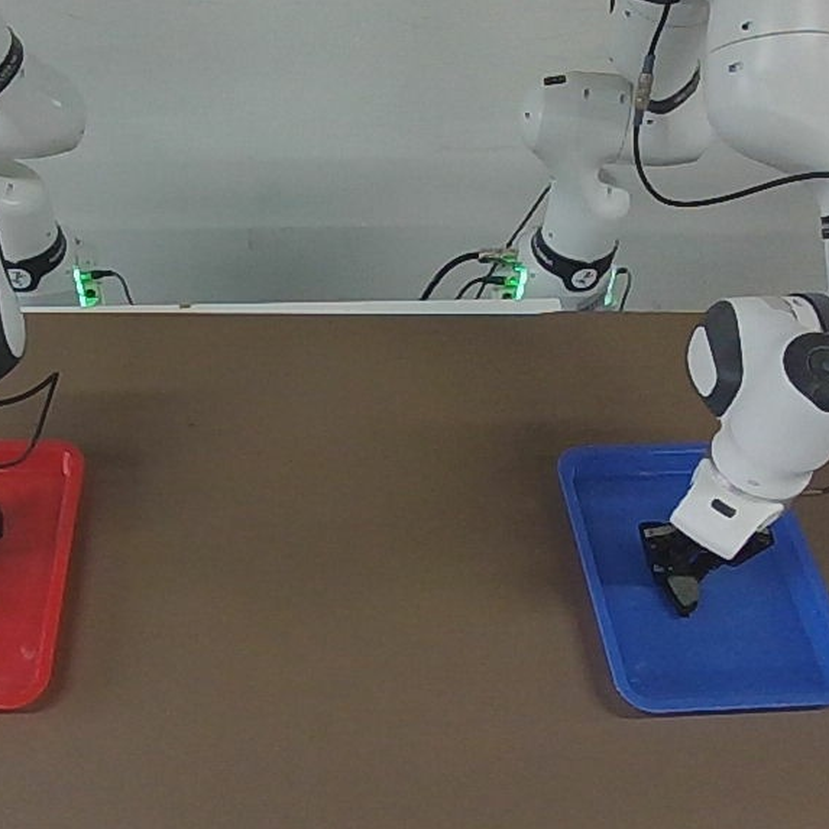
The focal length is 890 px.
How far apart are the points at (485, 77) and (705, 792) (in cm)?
129.8
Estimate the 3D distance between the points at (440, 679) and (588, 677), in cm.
15.7
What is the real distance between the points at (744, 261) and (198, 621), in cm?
168.7
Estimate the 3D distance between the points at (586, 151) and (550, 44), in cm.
58.2
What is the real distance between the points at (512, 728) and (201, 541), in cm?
39.6
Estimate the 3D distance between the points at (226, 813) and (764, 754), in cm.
54.1
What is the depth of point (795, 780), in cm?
87.9
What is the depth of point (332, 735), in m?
0.897
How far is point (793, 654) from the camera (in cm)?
95.4
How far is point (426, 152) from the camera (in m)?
1.764
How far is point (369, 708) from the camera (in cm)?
91.7
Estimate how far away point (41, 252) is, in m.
1.265
